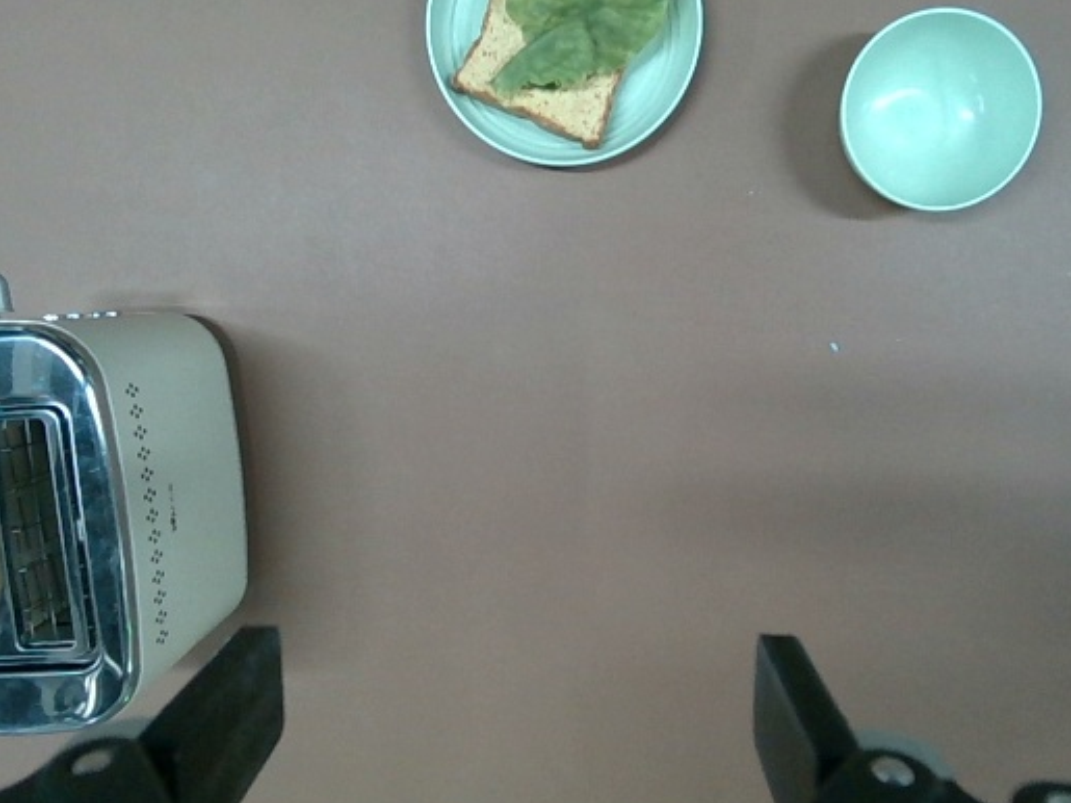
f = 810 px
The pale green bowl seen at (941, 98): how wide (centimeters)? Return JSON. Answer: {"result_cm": 13}
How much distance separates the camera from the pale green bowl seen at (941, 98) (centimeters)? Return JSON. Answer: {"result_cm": 58}
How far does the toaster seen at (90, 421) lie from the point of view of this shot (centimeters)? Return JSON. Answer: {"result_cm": 47}
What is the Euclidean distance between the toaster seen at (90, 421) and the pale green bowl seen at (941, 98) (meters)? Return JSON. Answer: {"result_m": 0.61}
